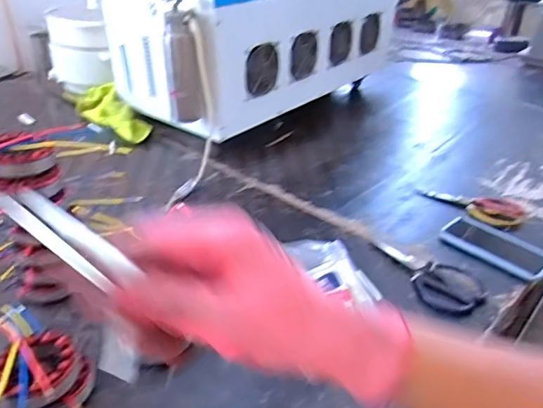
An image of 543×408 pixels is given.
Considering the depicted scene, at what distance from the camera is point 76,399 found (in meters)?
0.505

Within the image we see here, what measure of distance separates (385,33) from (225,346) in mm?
1399

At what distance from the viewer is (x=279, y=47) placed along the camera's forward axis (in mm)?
1077

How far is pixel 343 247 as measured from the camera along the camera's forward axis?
777mm

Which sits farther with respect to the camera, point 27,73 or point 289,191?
point 27,73

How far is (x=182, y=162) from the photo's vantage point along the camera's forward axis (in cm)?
102.2

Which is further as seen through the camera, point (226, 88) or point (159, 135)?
point (159, 135)

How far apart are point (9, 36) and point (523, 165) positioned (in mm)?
1497

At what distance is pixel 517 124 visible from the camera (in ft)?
4.356

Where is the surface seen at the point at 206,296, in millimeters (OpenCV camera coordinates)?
(-30, 43, 220)

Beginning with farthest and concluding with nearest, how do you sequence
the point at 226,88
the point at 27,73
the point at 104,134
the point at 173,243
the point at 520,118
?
the point at 27,73, the point at 520,118, the point at 104,134, the point at 226,88, the point at 173,243

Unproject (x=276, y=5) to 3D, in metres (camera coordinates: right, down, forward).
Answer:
(0.010, -0.423, 1.019)

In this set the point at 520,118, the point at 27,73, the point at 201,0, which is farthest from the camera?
the point at 27,73

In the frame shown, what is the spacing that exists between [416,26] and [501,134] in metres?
1.036

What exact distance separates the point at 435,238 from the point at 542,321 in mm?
831

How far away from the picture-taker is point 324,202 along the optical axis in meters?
0.911

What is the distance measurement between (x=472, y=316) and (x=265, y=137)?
692mm

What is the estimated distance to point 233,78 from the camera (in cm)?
99.5

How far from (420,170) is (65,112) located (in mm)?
1090

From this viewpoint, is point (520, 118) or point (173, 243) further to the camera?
point (520, 118)

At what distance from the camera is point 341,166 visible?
1.050 m

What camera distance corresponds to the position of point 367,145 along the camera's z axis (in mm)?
1181

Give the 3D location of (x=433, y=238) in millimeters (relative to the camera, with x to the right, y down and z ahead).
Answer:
(281, 60, 826)
